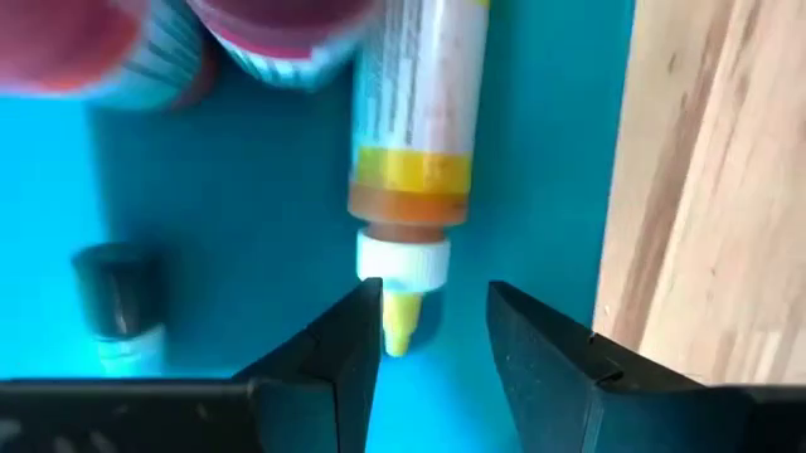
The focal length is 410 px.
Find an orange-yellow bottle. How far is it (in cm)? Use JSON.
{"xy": [411, 137], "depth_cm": 9.5}
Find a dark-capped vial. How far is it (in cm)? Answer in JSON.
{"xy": [116, 290], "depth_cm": 10.5}
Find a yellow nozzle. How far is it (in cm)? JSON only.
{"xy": [401, 331], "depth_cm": 11.2}
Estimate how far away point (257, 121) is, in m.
0.113
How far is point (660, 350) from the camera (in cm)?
18.2
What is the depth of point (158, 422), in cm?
3.5
